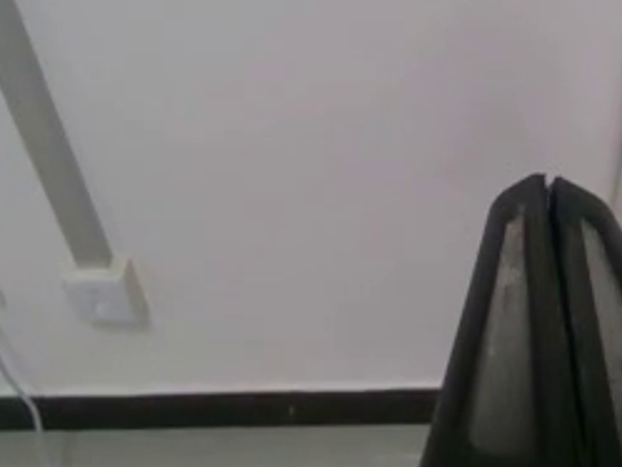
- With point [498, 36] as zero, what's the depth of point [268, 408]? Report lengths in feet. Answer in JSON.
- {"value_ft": 1.5}
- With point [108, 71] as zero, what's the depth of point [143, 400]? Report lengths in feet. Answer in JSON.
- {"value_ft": 1.2}
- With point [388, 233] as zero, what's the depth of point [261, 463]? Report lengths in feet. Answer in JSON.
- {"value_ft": 0.8}
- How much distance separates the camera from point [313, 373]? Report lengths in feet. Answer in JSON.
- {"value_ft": 4.1}
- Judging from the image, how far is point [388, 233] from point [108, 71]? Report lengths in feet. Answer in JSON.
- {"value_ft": 1.2}
